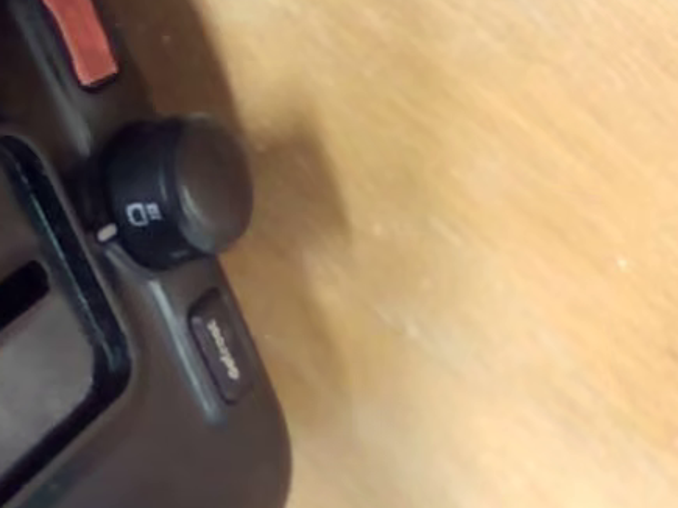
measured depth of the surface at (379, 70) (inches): 12
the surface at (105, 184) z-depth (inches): 11
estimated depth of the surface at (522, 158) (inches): 12
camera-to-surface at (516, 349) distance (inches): 13
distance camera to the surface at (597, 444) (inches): 13
